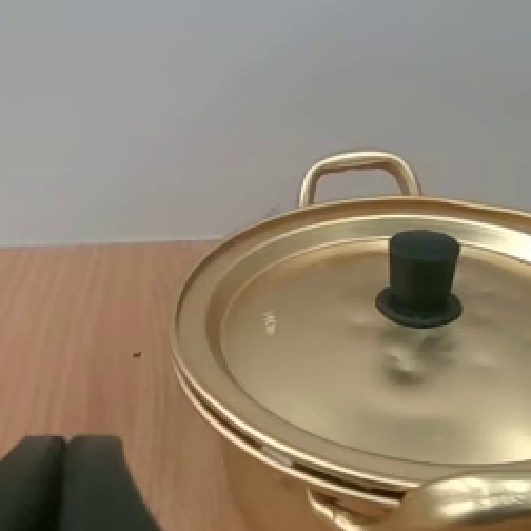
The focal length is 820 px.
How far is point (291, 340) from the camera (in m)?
0.270
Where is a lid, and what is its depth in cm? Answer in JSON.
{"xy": [399, 342], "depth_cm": 25.8}
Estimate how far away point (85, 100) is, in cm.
45.2
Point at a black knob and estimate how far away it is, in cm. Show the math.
Position in the image: (418, 300)
Edge pixels: (419, 230), (419, 327)
Size in pixels = 327 − 230 = 97 px
Actual size ≈ 3.2 cm
Depth = focal length × actual size ÷ size in pixels = 820 × 3.2 ÷ 97 = 27.1 cm
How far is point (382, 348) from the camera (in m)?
0.257
